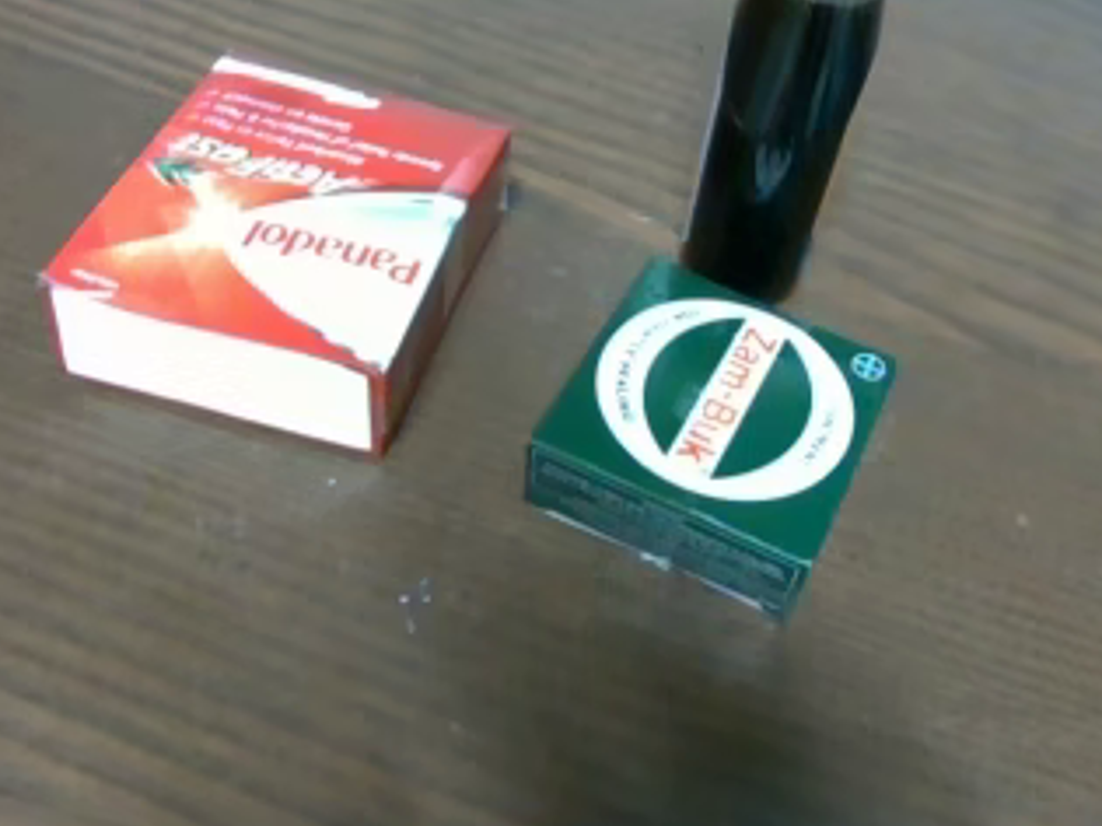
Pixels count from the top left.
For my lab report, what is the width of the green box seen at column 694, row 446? ~2.4 in
